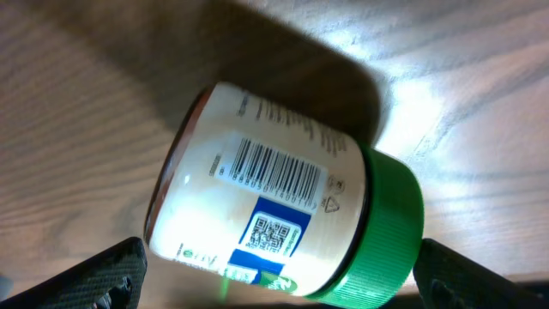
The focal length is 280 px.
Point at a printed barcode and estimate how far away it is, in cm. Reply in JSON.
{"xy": [273, 172], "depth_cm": 8.2}
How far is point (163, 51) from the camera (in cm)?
11.0
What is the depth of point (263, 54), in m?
0.107
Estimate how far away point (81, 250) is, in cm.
24.1
